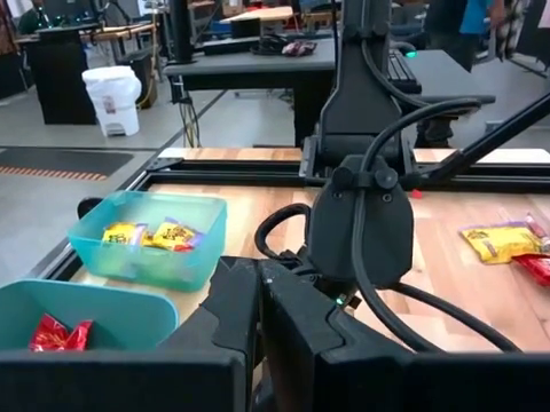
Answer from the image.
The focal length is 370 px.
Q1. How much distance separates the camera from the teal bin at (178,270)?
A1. Roughly 17.2 inches.

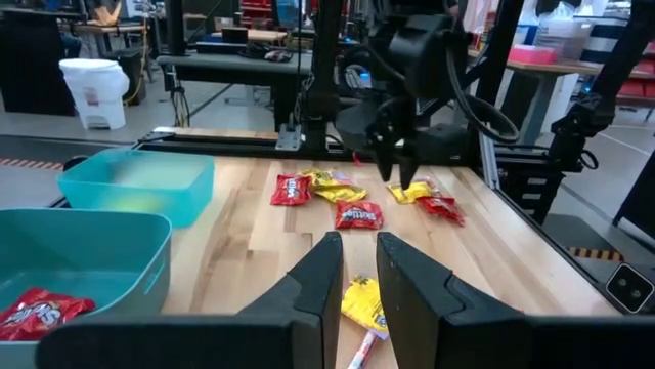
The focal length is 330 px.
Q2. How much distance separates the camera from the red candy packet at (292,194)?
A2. Roughly 22.1 inches.

